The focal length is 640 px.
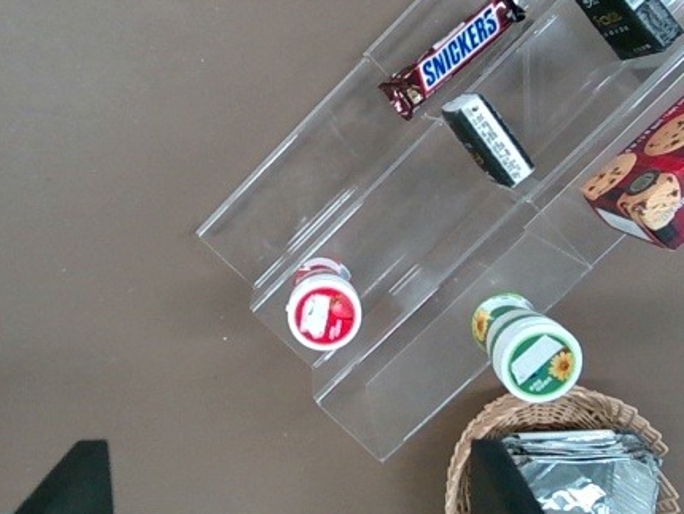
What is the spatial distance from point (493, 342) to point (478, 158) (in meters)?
0.137

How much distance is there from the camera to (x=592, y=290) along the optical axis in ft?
2.058

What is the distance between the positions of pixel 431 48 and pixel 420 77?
38 mm

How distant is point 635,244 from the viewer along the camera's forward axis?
0.617 meters

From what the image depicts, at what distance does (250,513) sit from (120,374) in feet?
0.646

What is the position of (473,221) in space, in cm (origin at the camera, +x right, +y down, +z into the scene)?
(12.6, -3.4, 60.7)

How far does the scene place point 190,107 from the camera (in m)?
0.579

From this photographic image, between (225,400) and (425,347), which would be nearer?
(425,347)

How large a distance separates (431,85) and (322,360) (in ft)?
0.897

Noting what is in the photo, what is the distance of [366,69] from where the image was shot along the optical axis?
1.880ft

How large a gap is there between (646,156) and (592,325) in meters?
0.292

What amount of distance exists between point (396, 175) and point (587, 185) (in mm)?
203

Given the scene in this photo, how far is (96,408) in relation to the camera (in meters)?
0.639

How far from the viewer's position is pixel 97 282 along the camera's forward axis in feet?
2.003

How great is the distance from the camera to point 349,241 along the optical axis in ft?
2.008

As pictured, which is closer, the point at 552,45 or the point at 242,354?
the point at 552,45

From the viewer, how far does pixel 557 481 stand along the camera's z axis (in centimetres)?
58.4

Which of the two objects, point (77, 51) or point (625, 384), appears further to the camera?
point (625, 384)

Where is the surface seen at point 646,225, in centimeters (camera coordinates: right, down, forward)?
(17.2, -1.8, 35.9)

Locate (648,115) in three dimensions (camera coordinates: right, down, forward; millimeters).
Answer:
(272, -126, 562)

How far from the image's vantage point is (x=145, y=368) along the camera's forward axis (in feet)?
2.071
